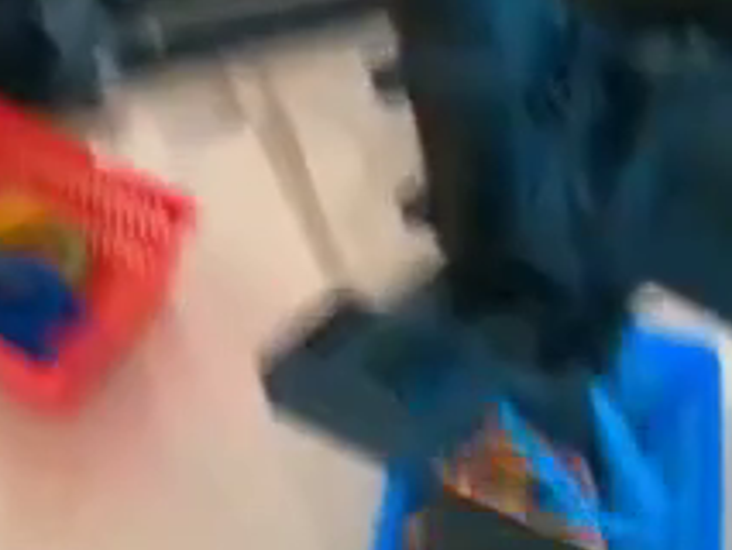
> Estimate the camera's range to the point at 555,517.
Approx. 432 millimeters
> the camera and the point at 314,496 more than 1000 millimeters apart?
No
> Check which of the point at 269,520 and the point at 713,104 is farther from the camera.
The point at 269,520
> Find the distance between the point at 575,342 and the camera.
Approx. 325 millimeters
